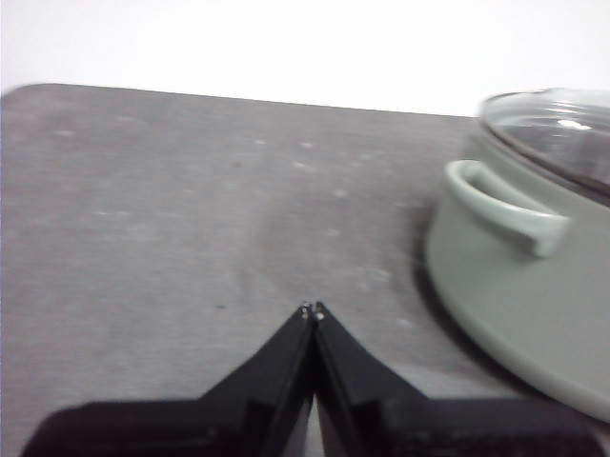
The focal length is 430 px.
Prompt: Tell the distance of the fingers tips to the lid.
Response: 311 mm

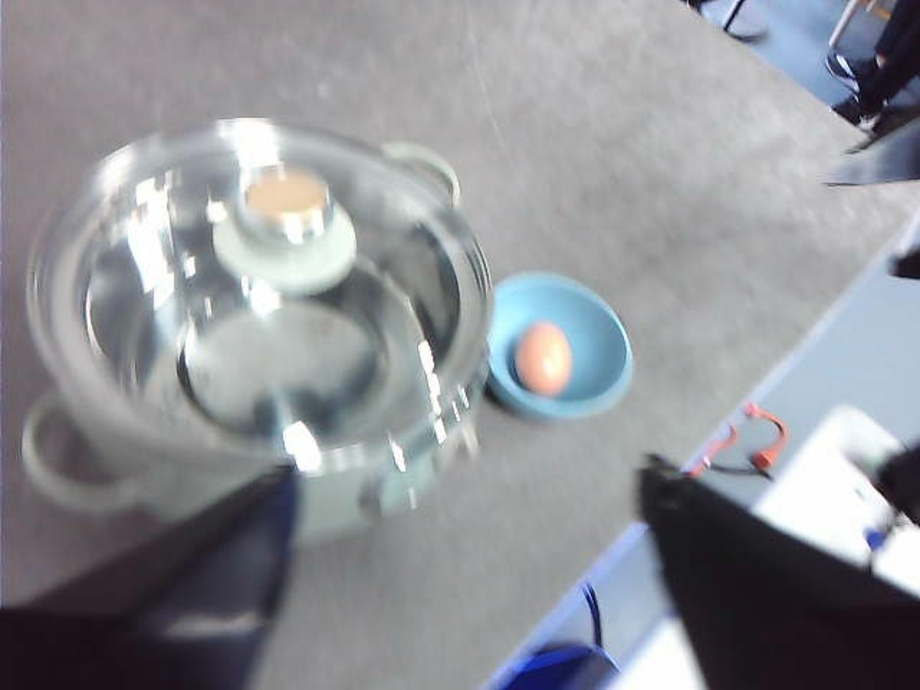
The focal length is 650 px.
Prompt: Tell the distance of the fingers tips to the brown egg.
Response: 363 mm

